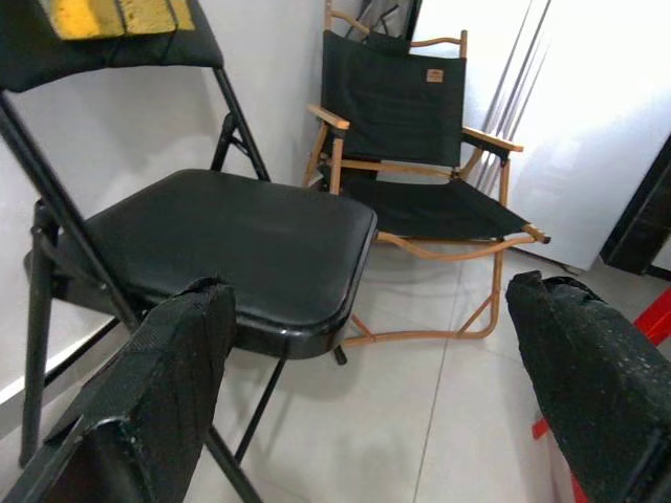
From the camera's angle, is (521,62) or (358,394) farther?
(521,62)

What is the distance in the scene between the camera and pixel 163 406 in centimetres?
6.7

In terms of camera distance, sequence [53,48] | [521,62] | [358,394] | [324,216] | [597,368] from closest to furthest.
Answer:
1. [597,368]
2. [53,48]
3. [324,216]
4. [358,394]
5. [521,62]

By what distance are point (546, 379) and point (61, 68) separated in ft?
1.749

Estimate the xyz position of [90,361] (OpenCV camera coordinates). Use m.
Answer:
(-0.483, 0.223, 0.842)

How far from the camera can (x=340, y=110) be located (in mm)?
1166

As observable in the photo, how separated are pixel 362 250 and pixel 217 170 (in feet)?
1.176

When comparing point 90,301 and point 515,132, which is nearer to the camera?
point 90,301

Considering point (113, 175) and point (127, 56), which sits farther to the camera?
point (113, 175)

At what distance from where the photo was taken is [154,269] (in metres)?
0.504

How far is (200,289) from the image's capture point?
92 mm

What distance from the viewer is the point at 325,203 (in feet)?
2.575

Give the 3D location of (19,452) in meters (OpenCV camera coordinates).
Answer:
(-0.516, 0.334, 0.699)

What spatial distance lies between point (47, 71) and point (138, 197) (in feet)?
0.839

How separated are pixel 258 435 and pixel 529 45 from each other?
4.442 ft

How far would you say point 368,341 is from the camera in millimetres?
1061

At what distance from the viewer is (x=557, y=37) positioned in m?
1.289

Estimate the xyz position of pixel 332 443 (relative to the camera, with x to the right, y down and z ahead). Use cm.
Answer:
(-0.1, 38.3, 83.1)

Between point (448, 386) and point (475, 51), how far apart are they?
106.7 cm

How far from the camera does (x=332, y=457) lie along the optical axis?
809 millimetres

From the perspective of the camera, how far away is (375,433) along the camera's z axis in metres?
0.861

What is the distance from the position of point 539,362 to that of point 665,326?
2.472 ft

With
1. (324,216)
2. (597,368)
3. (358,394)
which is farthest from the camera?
(358,394)
